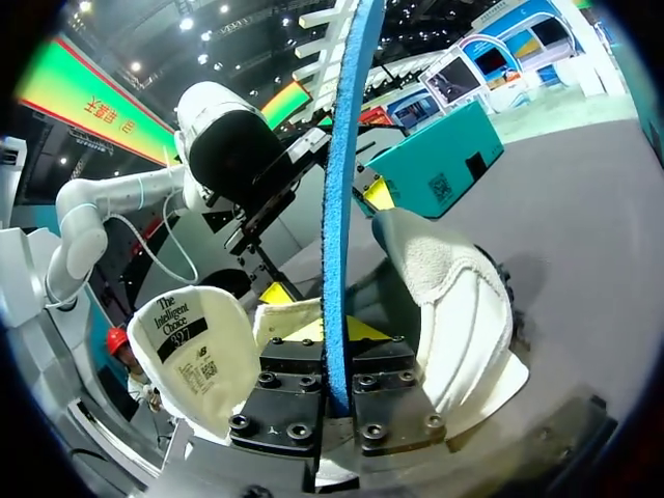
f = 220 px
1. Depth-wise, the spot at (501, 185) or the spot at (221, 113): which comes first?
spot at (221, 113)
2. Is the spot at (398, 342) or is the spot at (366, 143) the farther one from the camera?
spot at (366, 143)
3. The spot at (163, 185) is further than the spot at (233, 137) by how much in millimeters? A rough figure will do.
344
4. how far away is the spot at (398, 60) from the camera in this shot
(Unit: millimeters) A rough figure will do.
5885
